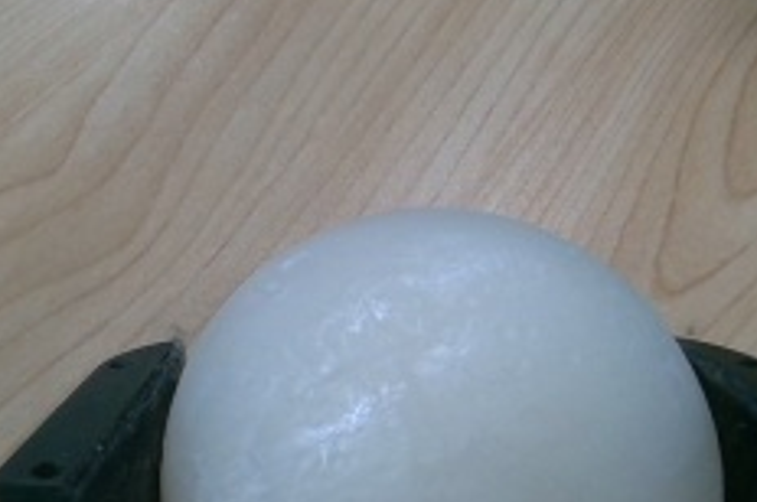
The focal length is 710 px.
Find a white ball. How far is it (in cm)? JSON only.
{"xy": [445, 467], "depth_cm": 6.9}
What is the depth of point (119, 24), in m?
0.16
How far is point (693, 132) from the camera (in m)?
0.15
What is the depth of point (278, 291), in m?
0.08
